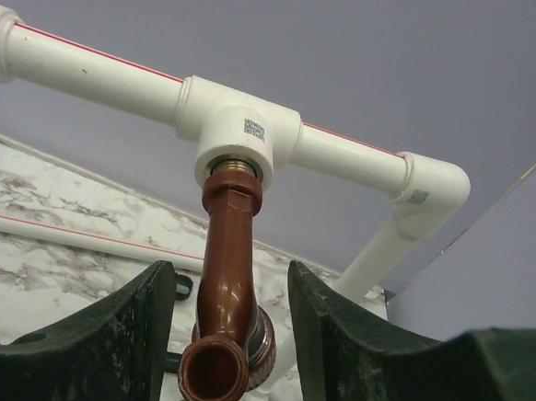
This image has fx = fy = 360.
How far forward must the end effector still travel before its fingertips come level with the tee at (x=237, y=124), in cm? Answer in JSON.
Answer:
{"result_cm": 6.1}
